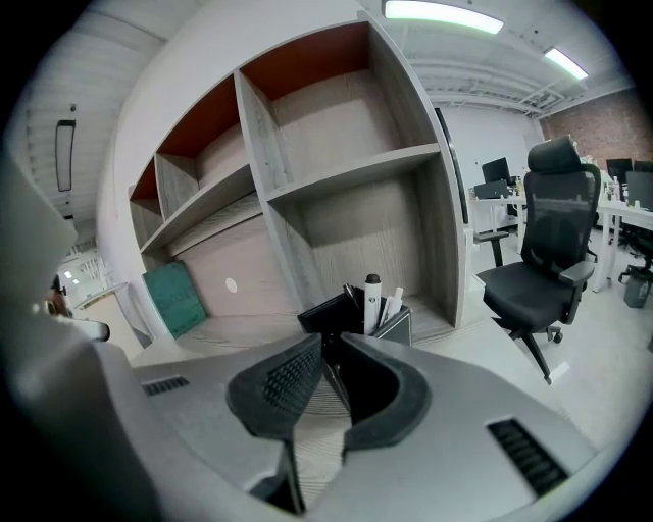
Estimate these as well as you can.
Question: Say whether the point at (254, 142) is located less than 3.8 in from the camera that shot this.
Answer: No

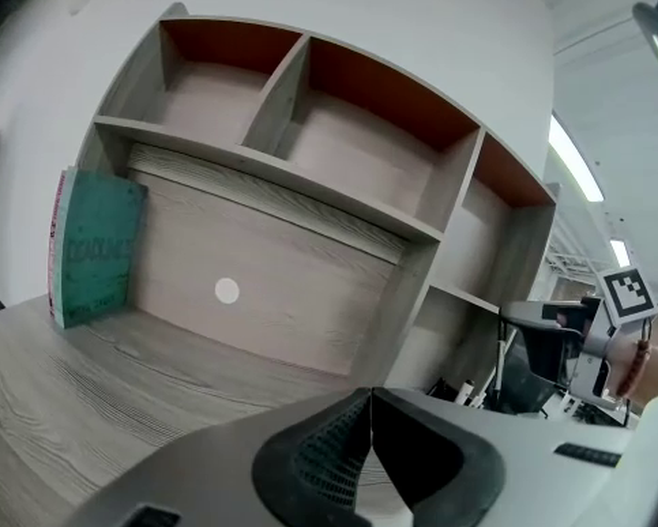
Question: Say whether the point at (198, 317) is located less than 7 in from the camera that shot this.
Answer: No

